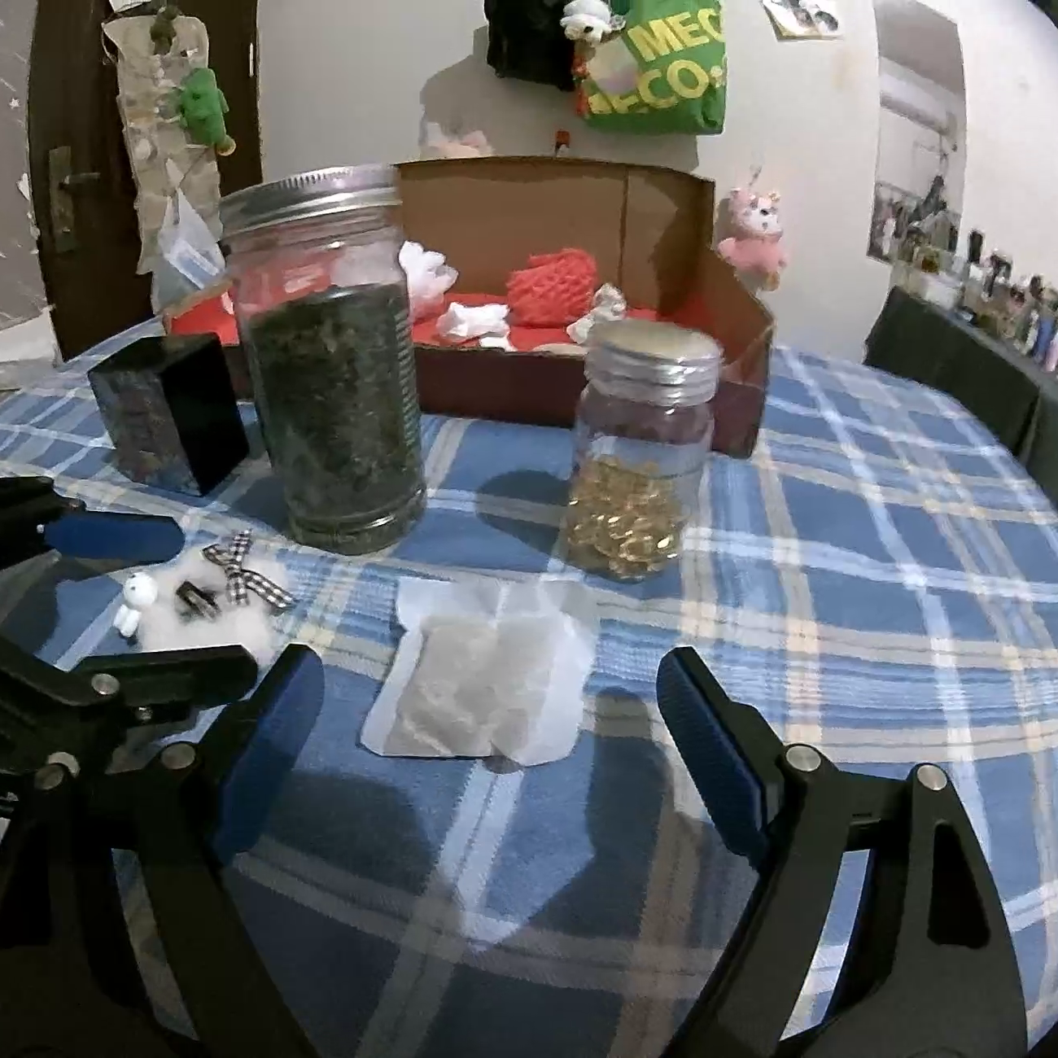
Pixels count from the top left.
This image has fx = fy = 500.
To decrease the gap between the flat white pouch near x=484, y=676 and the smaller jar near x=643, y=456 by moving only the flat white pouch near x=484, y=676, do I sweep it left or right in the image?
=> right
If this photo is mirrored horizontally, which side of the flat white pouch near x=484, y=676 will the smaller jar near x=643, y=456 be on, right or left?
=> left
